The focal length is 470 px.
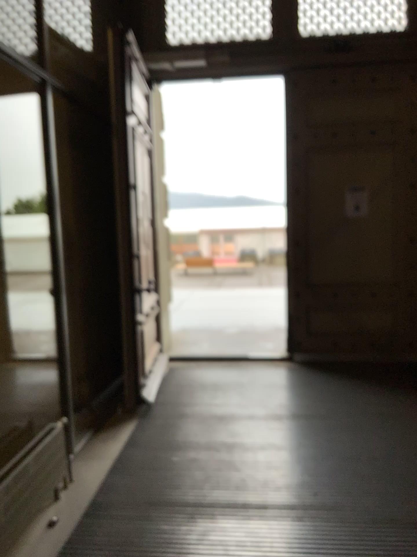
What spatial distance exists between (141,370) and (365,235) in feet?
8.38

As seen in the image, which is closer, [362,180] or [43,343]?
[43,343]

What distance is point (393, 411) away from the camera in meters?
3.53

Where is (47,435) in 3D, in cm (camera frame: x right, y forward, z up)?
(-82, 241, -81)

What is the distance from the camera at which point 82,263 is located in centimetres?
393

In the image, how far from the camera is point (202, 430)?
3311 millimetres

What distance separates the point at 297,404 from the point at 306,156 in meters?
2.43

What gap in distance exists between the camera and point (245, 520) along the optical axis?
91.0 inches

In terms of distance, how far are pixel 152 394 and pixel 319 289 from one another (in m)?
1.98

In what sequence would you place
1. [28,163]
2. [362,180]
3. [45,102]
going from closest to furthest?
[45,102]
[28,163]
[362,180]

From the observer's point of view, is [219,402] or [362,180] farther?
[362,180]

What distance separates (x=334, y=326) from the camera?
4.80 meters

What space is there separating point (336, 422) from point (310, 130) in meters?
2.84

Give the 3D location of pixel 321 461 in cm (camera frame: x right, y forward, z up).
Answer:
(67, 283, -110)

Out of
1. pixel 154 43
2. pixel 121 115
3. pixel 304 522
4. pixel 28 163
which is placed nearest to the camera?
pixel 304 522

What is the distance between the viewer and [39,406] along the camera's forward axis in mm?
3654

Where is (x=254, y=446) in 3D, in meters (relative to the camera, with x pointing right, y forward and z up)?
(0.29, 3.06, -1.09)

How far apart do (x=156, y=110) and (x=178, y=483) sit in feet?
11.6

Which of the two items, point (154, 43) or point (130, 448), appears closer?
point (130, 448)

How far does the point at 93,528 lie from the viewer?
2297mm

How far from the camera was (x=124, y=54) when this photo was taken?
3459mm

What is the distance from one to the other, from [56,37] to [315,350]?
367cm

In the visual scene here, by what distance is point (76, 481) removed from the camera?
8.80ft
